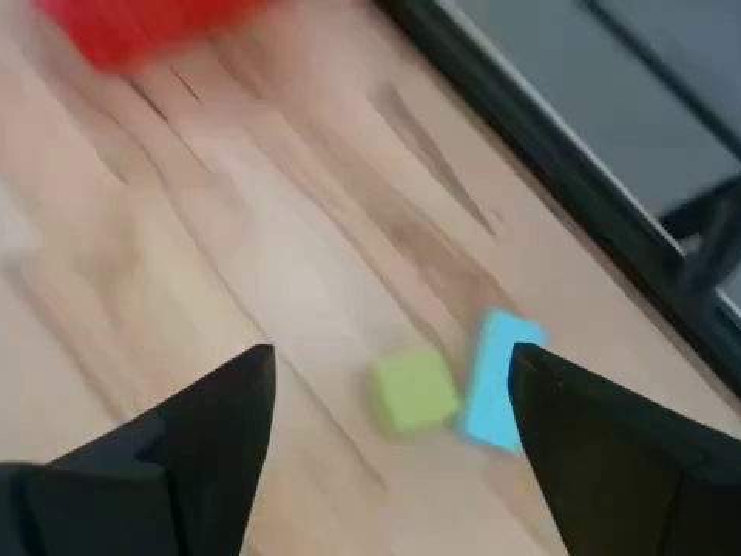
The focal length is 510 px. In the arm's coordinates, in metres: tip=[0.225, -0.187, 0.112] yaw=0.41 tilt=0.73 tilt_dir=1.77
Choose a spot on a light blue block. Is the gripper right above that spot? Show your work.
Light blue block: pixel (487, 423)
Where the gripper would land: (319, 418)
Offset right in the picture ≈ 0.073 m
Offset up in the picture ≈ -0.002 m
Picture right, in the arm's axes = (cos(yaw), sin(yaw)) = (cos(0.41), sin(0.41)) = (0.917, 0.399)
Picture up, in the arm's axes = (-sin(yaw), cos(yaw)) = (-0.399, 0.917)
Move = offset right × picture right + offset up × picture up = 0.073 × (0.917, 0.399) + (-0.002) × (-0.399, 0.917) = (0.068, 0.027) m
Target = tip + move = (0.225, -0.187) + (0.068, 0.027) = (0.293, -0.160) m
Distance to move = √(0.068² + 0.027²) = 0.073 m
Lined up (within 0.02 m)? 0.073 ≥ 0.02, so no
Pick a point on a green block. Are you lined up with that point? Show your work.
Green block: pixel (414, 394)
Where the gripper would land: (319, 418)
Offset right in the picture ≈ 0.040 m
Offset up in the picture ≈ 0.009 m
Picture right, in the arm's axes = (cos(yaw), sin(yaw)) = (cos(0.41), sin(0.41)) = (0.917, 0.399)
Picture up, in the arm's axes = (-sin(yaw), cos(yaw)) = (-0.399, 0.917)
Move = offset right × picture right + offset up × picture up = 0.040 × (0.917, 0.399) + 0.009 × (-0.399, 0.917) = (0.033, 0.024) m
Target = tip + move = (0.225, -0.187) + (0.033, 0.024) = (0.258, -0.163) m
Distance to move = √(0.033² + 0.024²) = 0.041 m
Lined up (within 0.02 m)? 0.041 ≥ 0.02, so no
